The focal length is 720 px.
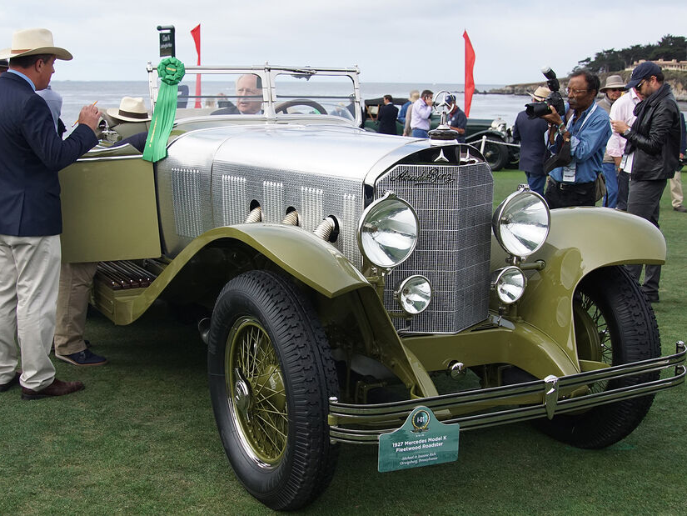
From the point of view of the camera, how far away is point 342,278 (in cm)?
255

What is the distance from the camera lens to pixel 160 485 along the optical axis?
2942 millimetres

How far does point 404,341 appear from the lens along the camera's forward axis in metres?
3.04

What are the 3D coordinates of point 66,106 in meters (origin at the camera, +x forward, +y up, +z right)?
(19.78, 4.24, -7.74)

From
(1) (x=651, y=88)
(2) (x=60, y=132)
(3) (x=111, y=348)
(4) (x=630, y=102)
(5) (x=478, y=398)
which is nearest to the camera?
(5) (x=478, y=398)

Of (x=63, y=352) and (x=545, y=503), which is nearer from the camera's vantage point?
(x=545, y=503)

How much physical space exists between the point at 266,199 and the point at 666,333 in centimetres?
322

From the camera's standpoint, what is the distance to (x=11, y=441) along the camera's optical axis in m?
3.30

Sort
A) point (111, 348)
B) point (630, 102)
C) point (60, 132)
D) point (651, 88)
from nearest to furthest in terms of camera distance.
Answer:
point (60, 132) → point (111, 348) → point (651, 88) → point (630, 102)

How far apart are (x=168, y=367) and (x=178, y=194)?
3.49ft

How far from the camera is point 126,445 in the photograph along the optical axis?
130 inches

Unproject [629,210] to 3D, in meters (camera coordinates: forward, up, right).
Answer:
(5.78, 0.37, 2.24)

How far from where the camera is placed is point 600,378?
2736mm

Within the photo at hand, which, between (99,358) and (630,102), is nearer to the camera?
(99,358)

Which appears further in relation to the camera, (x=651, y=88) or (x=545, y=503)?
(x=651, y=88)

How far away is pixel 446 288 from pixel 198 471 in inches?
52.5

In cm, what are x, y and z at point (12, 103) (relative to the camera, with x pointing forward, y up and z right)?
(346, 76, -163)

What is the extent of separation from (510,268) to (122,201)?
2.27m

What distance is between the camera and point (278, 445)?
2985 mm

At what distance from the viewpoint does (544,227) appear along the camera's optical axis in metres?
3.21

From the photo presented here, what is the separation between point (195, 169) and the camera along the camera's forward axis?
416 cm

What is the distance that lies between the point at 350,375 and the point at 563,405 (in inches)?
37.6

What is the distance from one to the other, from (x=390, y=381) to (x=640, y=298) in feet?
4.06
